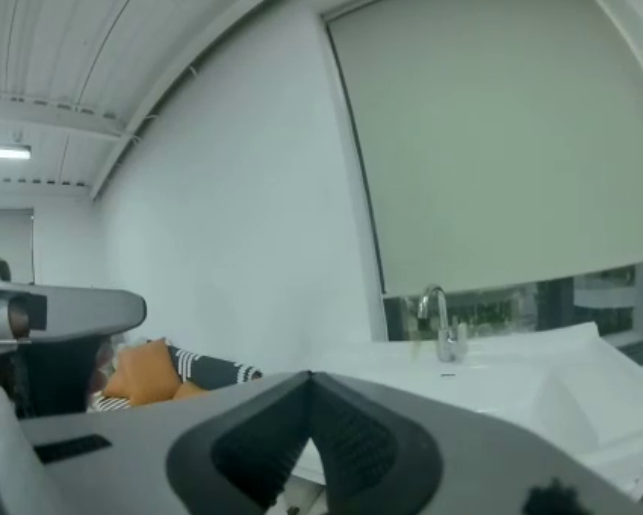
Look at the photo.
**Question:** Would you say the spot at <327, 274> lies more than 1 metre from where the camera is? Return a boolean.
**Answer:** False

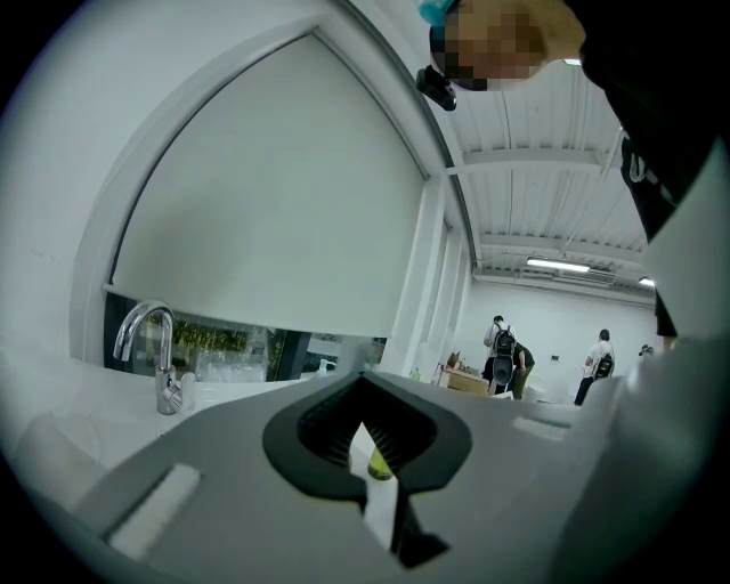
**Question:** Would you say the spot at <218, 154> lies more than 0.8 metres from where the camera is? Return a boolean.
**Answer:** False

